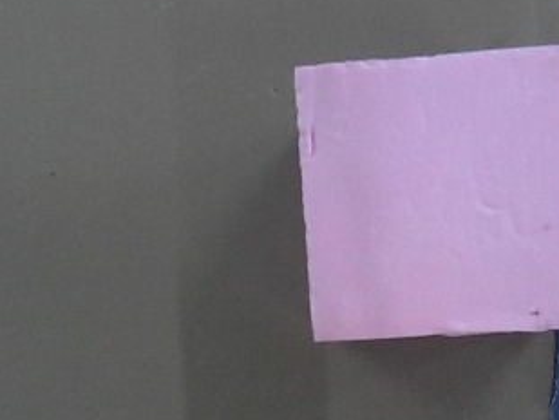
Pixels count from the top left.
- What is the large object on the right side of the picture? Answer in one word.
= Block
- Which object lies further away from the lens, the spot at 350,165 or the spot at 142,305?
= spot at 142,305
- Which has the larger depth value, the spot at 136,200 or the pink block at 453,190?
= spot at 136,200
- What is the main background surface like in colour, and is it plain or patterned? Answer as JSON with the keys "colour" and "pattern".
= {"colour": "grey", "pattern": "plain"}
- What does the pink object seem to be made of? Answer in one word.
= Foam
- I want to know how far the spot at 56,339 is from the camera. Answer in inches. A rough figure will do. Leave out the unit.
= 9
